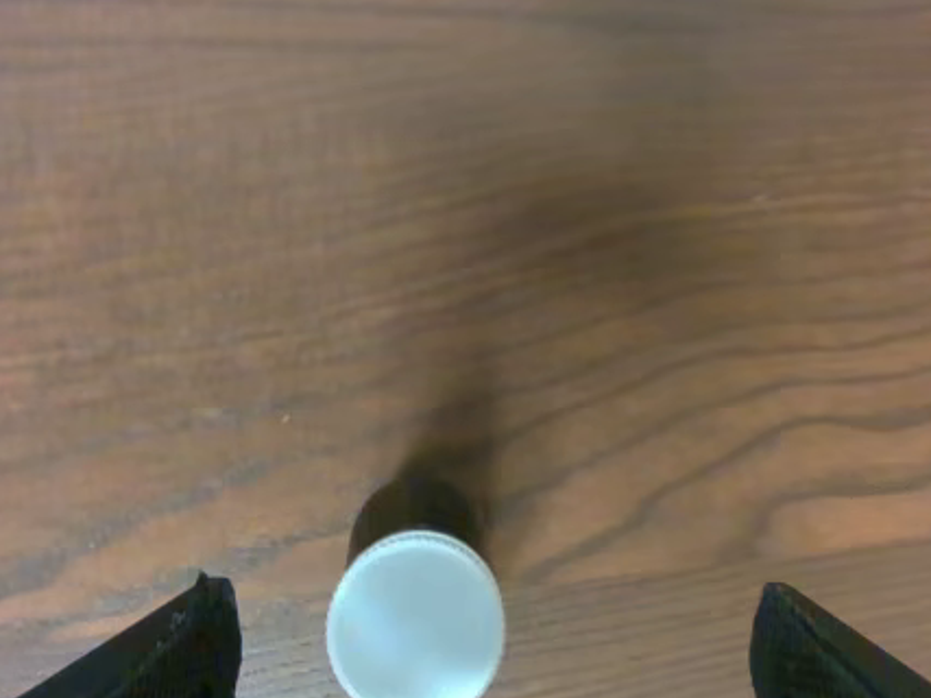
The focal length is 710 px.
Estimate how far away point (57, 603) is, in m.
0.216
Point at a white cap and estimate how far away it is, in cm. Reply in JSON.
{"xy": [417, 618], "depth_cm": 11.6}
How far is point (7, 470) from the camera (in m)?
0.221
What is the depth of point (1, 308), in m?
0.228
